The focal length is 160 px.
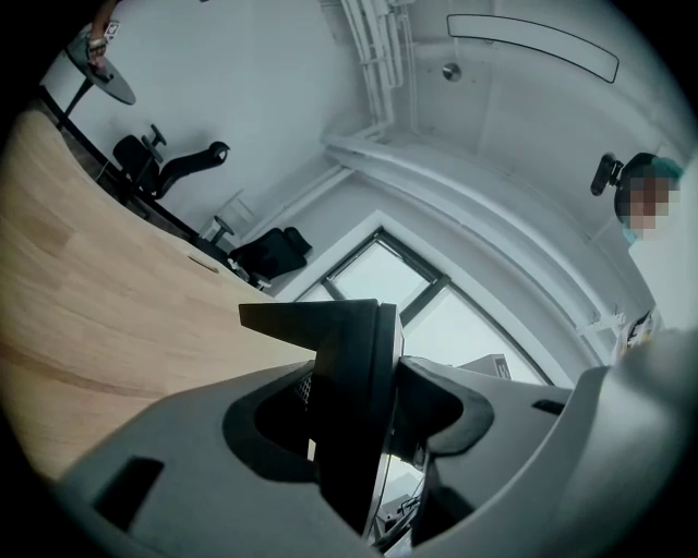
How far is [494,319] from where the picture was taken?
117.7 cm

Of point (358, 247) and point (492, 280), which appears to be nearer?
point (492, 280)

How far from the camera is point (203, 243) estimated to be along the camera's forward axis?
0.920 meters

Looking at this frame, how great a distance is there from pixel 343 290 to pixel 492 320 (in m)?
1.467

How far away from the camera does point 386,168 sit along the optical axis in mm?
1409

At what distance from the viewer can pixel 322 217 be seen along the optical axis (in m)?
1.796

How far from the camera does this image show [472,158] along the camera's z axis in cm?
143.0

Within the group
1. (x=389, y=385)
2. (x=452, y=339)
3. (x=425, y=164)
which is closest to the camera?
(x=389, y=385)

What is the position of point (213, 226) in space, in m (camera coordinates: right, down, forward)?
(-1.360, -0.514, 1.277)

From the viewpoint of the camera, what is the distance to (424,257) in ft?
5.080

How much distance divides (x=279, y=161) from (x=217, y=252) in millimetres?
1306

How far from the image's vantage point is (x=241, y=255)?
1.274 meters

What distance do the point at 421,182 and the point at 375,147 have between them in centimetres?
53.8

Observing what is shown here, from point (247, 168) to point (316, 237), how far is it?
3.688 ft

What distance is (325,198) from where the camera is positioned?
1.926 meters

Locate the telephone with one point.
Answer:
[350, 370]

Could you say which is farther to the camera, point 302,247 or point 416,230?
point 302,247

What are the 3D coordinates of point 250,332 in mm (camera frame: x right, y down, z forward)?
(-278, 145, 390)
